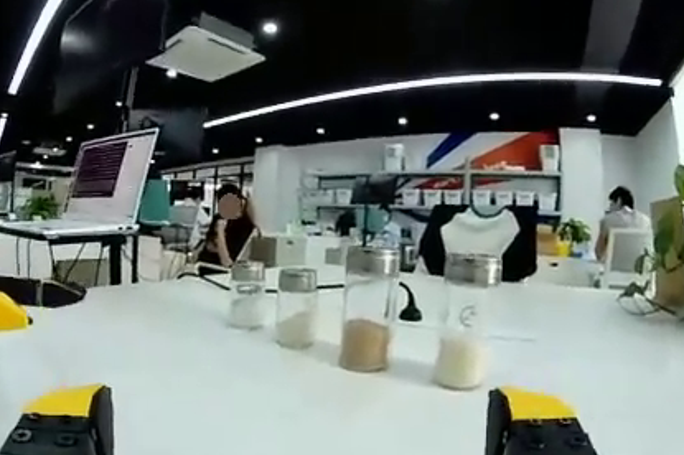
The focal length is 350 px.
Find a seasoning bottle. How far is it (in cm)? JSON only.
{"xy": [371, 286], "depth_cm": 31.6}
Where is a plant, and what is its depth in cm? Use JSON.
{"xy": [572, 229], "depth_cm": 229.8}
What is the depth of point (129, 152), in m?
0.78
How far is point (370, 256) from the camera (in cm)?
31.6
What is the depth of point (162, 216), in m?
1.87
